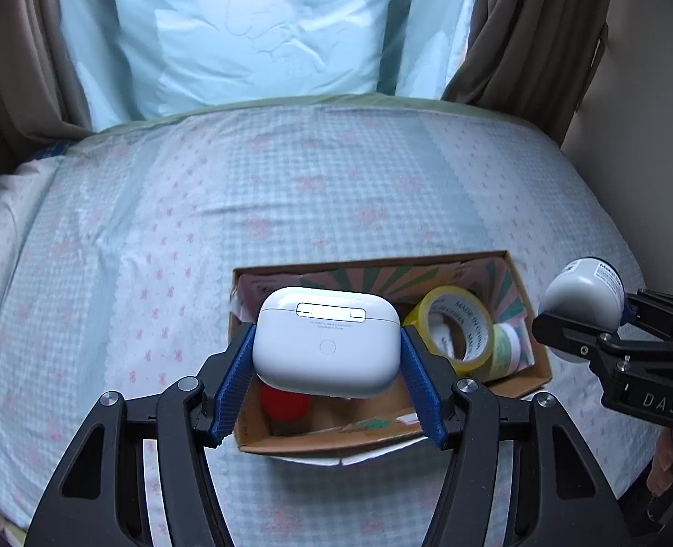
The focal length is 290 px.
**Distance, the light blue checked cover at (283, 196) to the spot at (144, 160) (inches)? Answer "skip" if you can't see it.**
13.3 inches

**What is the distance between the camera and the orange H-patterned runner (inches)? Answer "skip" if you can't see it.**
skip

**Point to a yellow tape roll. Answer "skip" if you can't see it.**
(457, 326)

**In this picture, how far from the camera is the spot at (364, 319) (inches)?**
4.2 inches

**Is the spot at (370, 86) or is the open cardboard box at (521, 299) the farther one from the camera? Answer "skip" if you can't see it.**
The spot at (370, 86)

